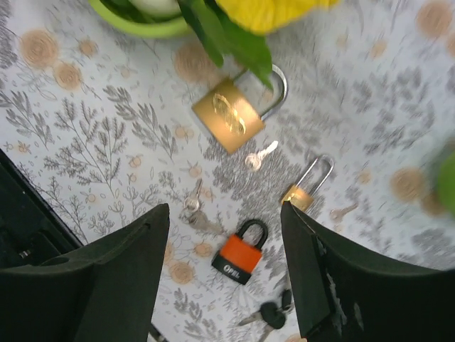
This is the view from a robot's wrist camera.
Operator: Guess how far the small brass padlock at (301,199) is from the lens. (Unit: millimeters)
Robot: ~312 mm
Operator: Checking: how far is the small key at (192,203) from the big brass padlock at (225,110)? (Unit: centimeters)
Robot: ~11.1 cm
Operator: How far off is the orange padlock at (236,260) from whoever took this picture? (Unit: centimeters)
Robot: ~31.0 cm
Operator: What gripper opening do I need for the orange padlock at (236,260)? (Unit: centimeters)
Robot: ~4.2 cm
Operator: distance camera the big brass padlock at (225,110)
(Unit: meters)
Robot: ~0.296 m
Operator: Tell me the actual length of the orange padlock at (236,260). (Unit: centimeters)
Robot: ~7.1 cm
